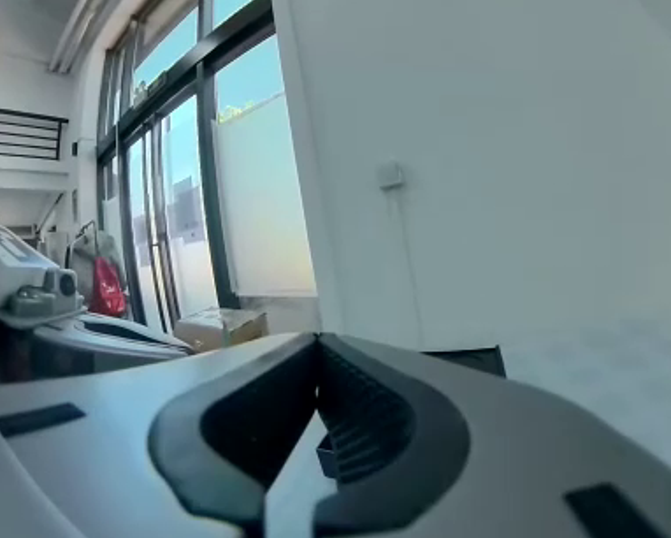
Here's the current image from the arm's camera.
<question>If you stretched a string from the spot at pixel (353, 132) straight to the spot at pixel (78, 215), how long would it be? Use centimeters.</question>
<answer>362</answer>
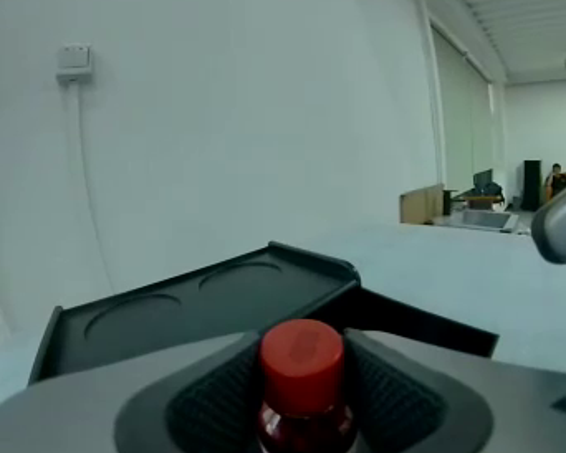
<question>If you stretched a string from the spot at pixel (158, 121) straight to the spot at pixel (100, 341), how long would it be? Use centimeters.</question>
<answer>56</answer>
